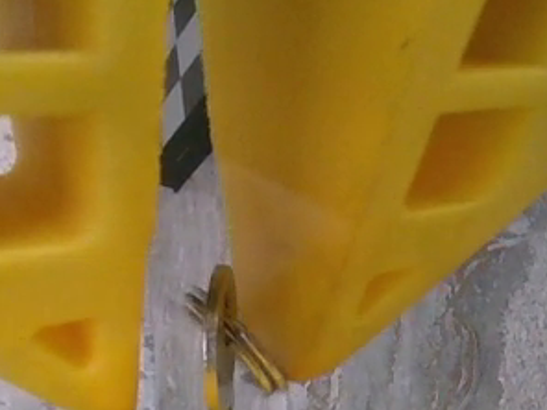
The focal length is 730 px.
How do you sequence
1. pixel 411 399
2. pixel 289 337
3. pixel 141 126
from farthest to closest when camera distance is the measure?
pixel 411 399, pixel 289 337, pixel 141 126

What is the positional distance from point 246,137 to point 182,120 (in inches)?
19.26

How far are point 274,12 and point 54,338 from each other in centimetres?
3.6

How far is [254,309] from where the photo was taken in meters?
0.08

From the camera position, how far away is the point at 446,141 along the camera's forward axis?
0.212 feet

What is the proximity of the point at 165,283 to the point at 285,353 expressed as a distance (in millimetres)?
570

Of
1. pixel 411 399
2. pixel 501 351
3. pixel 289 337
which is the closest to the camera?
pixel 289 337

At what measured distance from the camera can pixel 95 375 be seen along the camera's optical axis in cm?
5.9

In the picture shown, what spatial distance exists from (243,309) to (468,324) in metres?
0.28

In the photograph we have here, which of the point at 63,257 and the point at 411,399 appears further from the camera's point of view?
the point at 411,399

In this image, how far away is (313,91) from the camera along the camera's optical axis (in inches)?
2.54

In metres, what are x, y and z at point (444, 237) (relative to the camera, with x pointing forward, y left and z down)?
(0.066, -0.015, 0.003)

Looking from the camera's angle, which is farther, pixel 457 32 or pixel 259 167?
pixel 259 167

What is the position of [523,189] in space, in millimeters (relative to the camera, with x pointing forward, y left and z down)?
(67, -22, -1)

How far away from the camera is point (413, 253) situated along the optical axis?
0.213 feet

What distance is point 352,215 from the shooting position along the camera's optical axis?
2.39 inches

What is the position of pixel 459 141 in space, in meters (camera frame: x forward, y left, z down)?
(0.064, -0.016, -0.005)

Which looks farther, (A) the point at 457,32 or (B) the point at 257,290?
(B) the point at 257,290

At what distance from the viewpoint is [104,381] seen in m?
0.06

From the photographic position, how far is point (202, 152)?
596 millimetres

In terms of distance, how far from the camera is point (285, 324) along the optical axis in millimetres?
74
